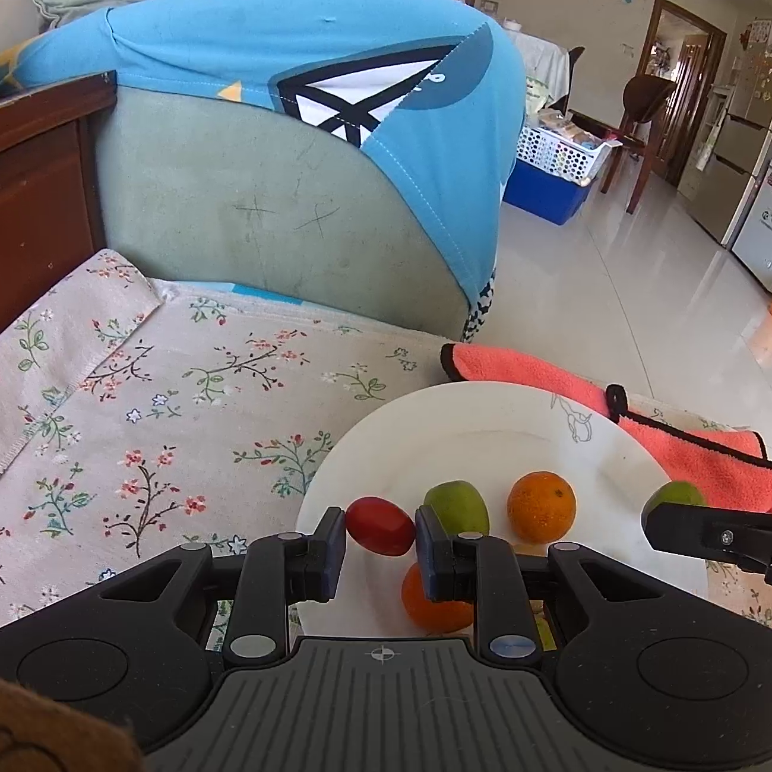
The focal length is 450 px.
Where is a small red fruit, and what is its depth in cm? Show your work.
Location: (378, 525)
Endpoints: (366, 549), (393, 503)
Size in pixels = sqrt((393 - 366)^2 + (549 - 503)^2) = 53 px
Actual size: about 1.8 cm
Depth = focal length * actual size / size in pixels = 450 * 1.8 / 53 = 15.3 cm
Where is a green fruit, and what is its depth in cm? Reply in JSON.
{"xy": [457, 508], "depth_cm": 18.3}
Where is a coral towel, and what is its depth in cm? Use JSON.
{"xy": [711, 456], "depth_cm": 22.1}
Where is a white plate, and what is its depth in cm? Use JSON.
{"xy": [472, 427], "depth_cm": 24.1}
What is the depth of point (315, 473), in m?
0.225
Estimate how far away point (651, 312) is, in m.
1.179
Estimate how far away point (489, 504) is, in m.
0.216
